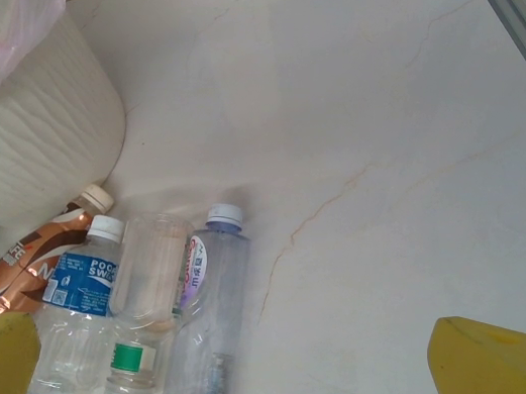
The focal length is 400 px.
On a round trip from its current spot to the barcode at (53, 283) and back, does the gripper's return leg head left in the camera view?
no
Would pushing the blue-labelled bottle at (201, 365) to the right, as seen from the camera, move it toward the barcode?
no
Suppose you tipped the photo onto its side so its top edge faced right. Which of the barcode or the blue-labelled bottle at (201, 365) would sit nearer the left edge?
the blue-labelled bottle
